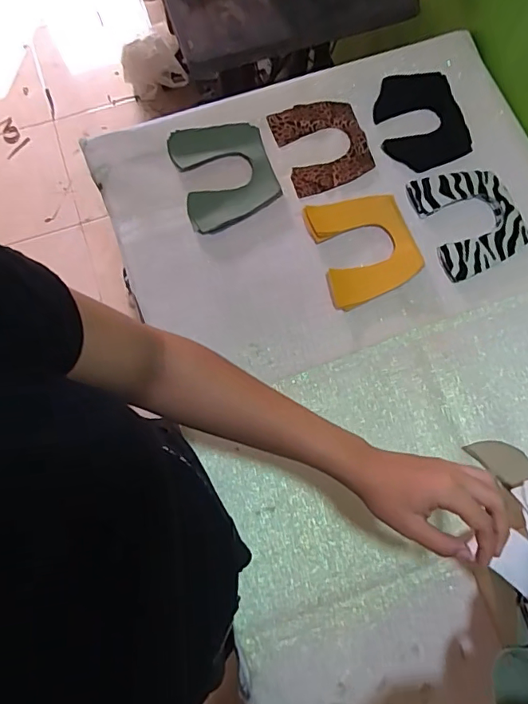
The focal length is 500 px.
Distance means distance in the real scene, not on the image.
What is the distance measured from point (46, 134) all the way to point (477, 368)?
63.52 inches

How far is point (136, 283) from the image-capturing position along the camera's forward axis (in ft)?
2.199

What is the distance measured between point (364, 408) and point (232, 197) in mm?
339

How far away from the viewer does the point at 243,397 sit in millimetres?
407

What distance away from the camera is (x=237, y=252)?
2.196 ft

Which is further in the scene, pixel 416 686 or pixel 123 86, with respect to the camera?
pixel 123 86

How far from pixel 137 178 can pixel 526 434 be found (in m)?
0.620

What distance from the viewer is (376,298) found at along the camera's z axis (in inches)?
25.52

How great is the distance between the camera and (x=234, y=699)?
1.733 ft

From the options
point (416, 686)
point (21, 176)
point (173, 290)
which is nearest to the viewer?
point (416, 686)

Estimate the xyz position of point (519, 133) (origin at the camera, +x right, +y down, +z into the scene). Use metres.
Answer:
(0.377, -0.322, 0.732)

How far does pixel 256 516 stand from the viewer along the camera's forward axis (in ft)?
1.900

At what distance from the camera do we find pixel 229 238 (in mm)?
678

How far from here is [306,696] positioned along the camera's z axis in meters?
0.525

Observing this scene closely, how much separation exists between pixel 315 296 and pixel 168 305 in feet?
0.641

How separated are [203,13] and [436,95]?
1.369 feet

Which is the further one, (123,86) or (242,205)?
(123,86)

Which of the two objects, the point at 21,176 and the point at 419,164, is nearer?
the point at 419,164

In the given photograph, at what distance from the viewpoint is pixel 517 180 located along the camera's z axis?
0.702 m

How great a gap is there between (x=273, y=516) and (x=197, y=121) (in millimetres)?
555

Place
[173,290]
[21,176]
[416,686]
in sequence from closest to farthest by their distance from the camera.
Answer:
1. [416,686]
2. [173,290]
3. [21,176]

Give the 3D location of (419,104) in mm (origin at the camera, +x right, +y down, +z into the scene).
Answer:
(229, -364, 728)

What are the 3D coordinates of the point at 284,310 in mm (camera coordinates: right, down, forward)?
(27, -54, 651)
